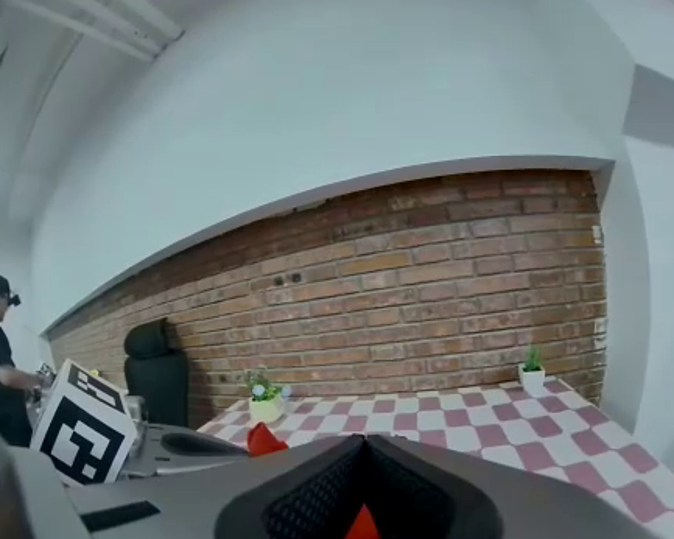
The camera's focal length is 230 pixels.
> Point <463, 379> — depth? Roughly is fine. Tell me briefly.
Looking through the camera, point <463, 379> is about 63 cm away.
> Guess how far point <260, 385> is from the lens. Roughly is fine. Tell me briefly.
From the viewpoint of this photo, point <260, 385> is 68 cm away.
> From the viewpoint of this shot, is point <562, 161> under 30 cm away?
nope
